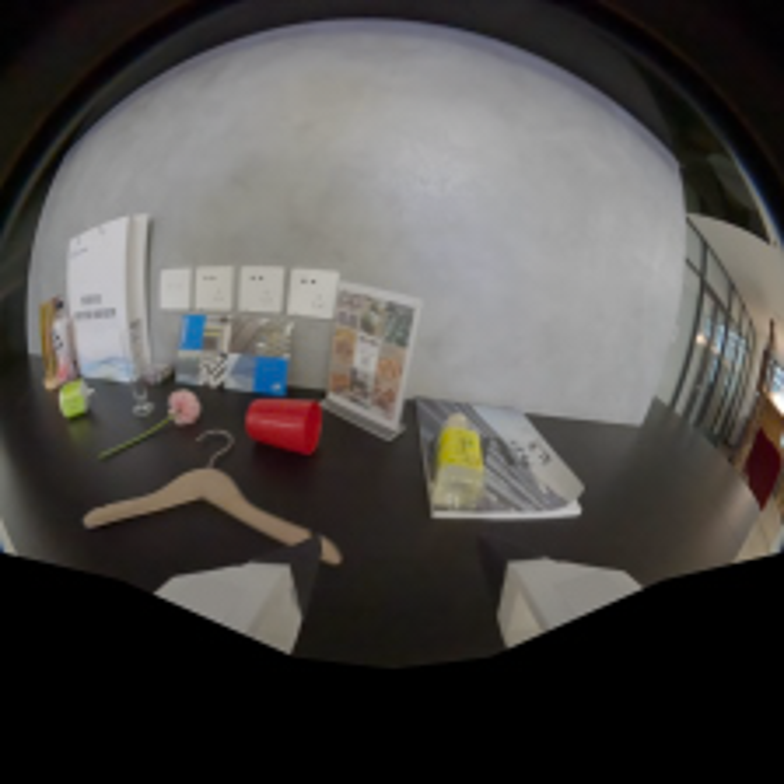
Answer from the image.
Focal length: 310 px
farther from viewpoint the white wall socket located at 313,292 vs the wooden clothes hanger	white wall socket
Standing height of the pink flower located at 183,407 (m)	0.037
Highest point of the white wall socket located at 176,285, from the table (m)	0.219
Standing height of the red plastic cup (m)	0.068
